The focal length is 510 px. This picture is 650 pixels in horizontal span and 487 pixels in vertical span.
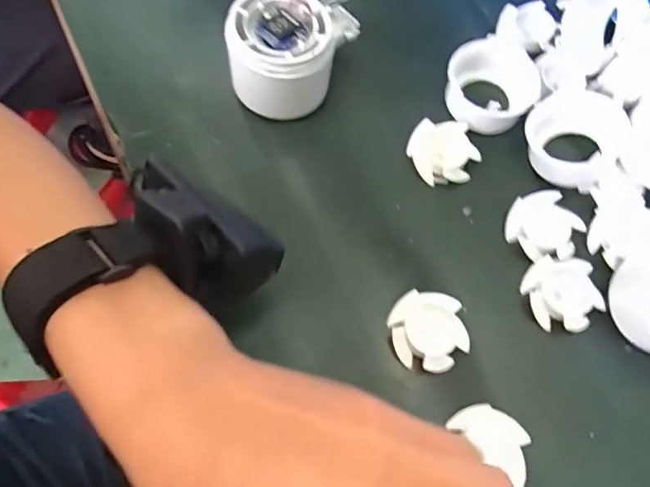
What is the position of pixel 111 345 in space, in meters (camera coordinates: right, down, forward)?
(-0.071, 0.034, 0.175)

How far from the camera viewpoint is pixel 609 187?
0.961ft

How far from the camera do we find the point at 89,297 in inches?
7.17

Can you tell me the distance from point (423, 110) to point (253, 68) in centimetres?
10.6

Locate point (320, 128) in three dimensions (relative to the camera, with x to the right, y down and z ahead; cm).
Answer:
(-0.3, -7.2, 31.7)

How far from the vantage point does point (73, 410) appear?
0.441m

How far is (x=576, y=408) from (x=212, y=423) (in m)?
0.214

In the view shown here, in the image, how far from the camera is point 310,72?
0.910 ft

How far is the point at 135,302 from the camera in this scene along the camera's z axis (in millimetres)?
188

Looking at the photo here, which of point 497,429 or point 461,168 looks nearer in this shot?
point 497,429

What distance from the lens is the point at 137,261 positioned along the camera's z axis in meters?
0.193

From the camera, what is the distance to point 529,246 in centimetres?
28.4

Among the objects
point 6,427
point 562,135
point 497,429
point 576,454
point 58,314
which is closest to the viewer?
point 58,314

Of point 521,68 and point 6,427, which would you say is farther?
point 6,427

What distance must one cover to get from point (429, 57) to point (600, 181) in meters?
0.126

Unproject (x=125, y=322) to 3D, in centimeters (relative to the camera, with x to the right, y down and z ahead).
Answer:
(-6.9, 2.7, 18.1)

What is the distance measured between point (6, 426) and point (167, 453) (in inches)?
14.06

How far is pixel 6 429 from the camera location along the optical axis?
424 mm

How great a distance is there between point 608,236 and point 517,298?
2.51 inches

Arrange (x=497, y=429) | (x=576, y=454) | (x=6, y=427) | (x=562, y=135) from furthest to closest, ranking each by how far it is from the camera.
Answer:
(x=6, y=427), (x=562, y=135), (x=576, y=454), (x=497, y=429)

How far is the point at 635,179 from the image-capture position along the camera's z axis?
0.959ft

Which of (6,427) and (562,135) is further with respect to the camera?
(6,427)

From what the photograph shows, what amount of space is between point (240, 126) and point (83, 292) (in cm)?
16.4
